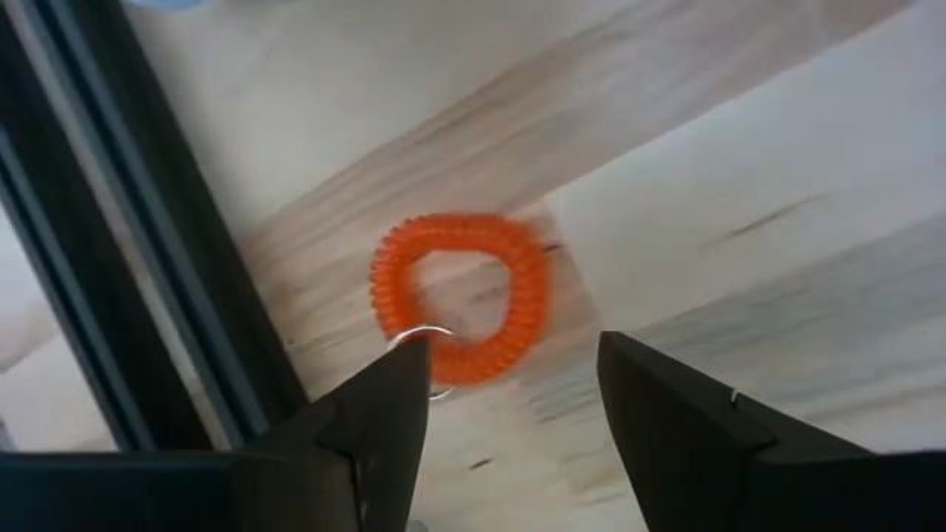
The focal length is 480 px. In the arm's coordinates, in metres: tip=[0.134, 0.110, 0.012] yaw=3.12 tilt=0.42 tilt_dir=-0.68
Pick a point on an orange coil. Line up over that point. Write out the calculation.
Orange coil: at (467, 364)
Spot straight below the gripper: (542, 331)
Offset right in the picture ~ -0.021 m
Offset up in the picture ~ -0.010 m
Picture right, in the arm's axes = (cos(yaw), sin(yaw)) = (cos(3.12), sin(3.12)) = (-1.000, 0.022)
Picture up, in the arm's axes = (-sin(yaw), cos(yaw)) = (-0.022, -1.000)
Move = offset right * picture right + offset up * picture up = -0.021 * (-1.000, 0.022) + (-0.010) * (-0.022, -1.000) = (0.021, 0.010) m
New position = tip + move = (0.134, 0.110) + (0.021, 0.010) = (0.155, 0.120) m
Length of the move = sqrt(0.021**2 + 0.010**2) = 0.023 m
Already lined up (within 0.02 m)? 0.023 >= 0.02, so no
